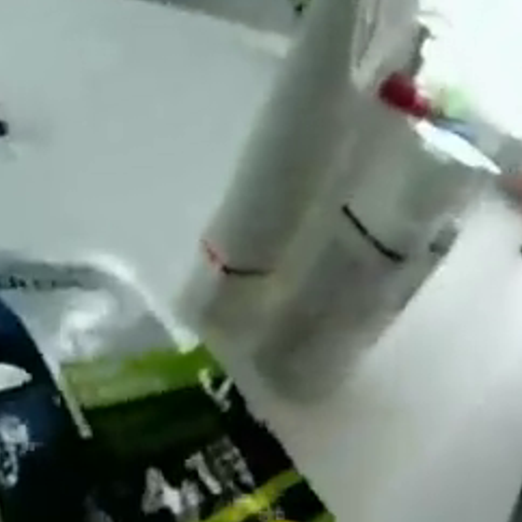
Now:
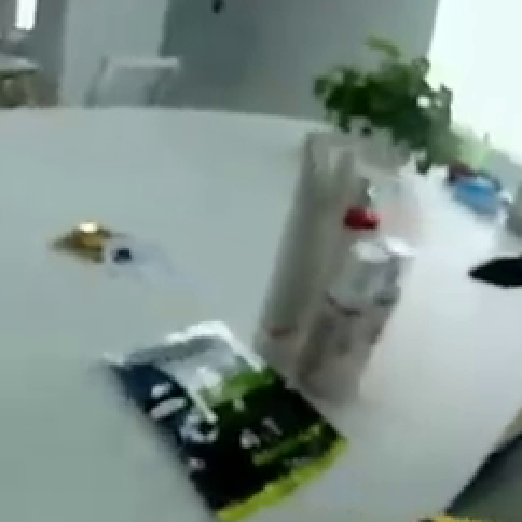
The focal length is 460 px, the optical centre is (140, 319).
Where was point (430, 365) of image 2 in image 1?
[440, 347]
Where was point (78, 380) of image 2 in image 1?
out of view
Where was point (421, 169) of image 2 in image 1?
hidden
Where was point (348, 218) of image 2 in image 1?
[387, 87]
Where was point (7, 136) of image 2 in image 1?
out of view
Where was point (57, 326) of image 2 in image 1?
out of view
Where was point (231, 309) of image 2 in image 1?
[151, 222]
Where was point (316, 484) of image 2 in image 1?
out of view
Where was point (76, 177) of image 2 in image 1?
out of view
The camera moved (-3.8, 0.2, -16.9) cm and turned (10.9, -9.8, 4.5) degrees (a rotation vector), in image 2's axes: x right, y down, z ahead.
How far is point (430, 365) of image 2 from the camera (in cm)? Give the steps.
Same point in image 1: (440, 347)
Lens distortion: too large to triangulate
Estimated depth ≈ 39.0 cm
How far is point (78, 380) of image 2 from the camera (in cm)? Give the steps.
Same point in image 1: out of view, so can't triangulate
Estimated depth ≈ 32.9 cm
